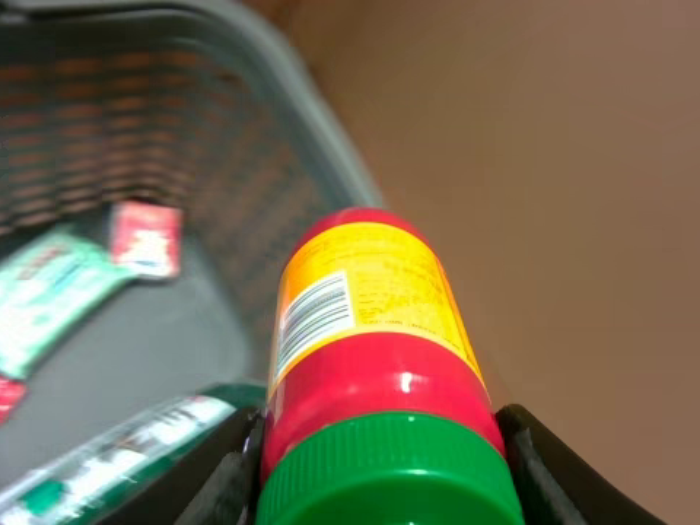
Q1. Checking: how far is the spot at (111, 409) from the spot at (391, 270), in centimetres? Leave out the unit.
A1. 41.7

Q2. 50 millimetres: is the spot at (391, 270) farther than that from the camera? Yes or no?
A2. Yes.

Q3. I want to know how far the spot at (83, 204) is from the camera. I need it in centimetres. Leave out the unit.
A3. 45.7

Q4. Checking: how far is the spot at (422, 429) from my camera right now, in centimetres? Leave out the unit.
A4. 6.9

